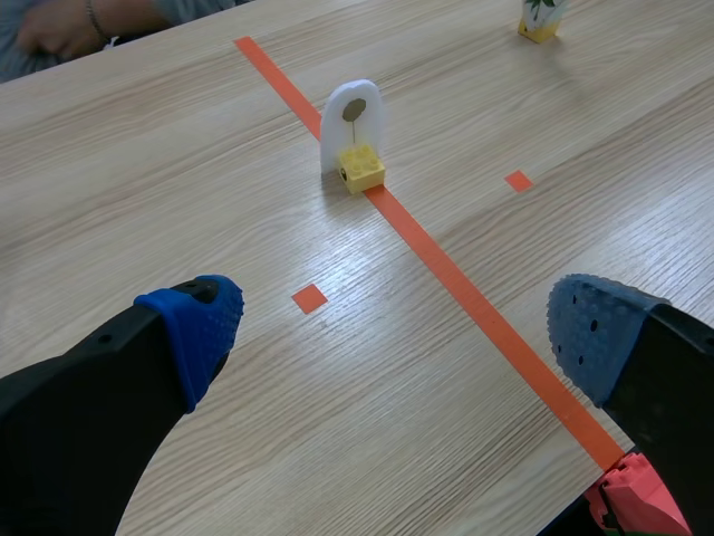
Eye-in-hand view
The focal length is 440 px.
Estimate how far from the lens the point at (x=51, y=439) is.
6.4 cm.

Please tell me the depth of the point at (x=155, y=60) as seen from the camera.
46.7 cm.

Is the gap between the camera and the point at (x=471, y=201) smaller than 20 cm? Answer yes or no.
No.

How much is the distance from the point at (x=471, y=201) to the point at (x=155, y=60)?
36.8 cm.

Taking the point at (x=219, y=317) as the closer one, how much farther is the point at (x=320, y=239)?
26.0 cm.

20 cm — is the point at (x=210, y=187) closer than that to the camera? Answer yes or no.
No.

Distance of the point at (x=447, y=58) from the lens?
47.2 cm.

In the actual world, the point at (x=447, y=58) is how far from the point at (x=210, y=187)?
28.9 cm.

